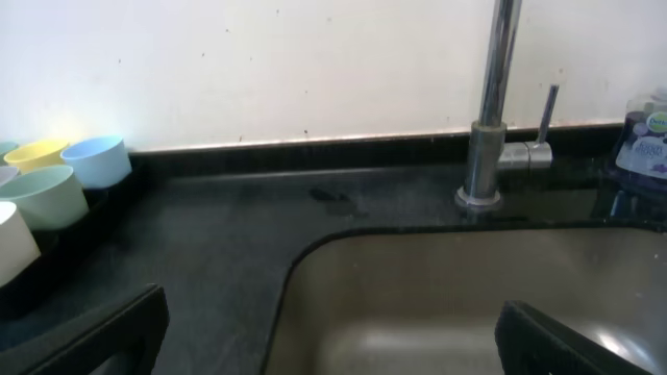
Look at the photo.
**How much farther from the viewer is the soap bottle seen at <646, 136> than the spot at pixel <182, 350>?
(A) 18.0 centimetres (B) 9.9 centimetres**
(B) 9.9 centimetres

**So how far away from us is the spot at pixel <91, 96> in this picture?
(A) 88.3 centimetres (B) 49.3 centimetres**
(B) 49.3 centimetres

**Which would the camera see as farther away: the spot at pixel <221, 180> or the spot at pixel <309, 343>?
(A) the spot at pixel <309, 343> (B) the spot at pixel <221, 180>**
(B) the spot at pixel <221, 180>

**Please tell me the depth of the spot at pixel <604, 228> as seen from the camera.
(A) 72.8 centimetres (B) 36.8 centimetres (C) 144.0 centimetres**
(B) 36.8 centimetres

